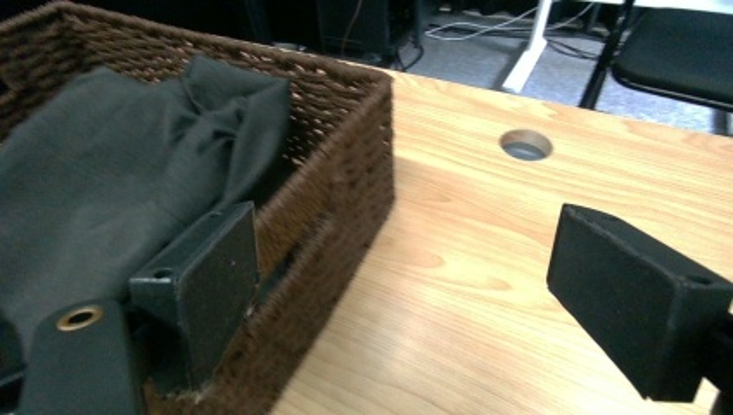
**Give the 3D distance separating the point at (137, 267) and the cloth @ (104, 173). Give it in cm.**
13

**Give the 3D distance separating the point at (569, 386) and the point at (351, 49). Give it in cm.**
167

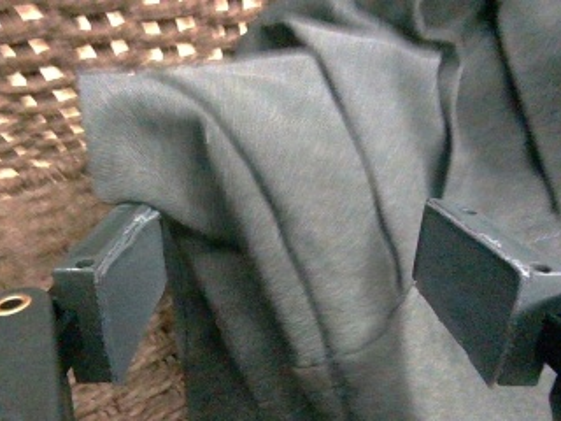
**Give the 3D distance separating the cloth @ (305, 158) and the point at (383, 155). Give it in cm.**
4

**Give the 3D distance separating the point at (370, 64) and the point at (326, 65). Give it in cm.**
2

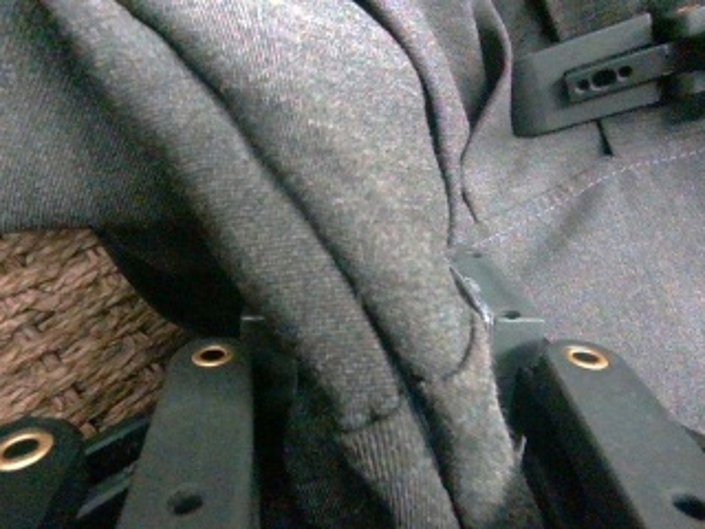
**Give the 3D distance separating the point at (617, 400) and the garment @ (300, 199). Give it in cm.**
5

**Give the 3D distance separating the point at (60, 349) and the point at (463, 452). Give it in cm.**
13

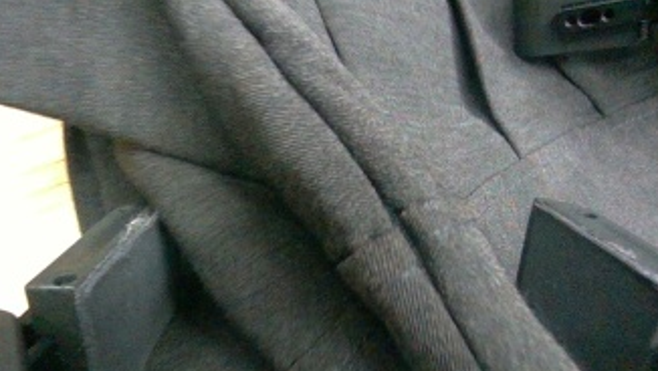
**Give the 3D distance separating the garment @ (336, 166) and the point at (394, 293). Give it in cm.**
2

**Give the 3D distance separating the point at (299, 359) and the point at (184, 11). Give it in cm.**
7

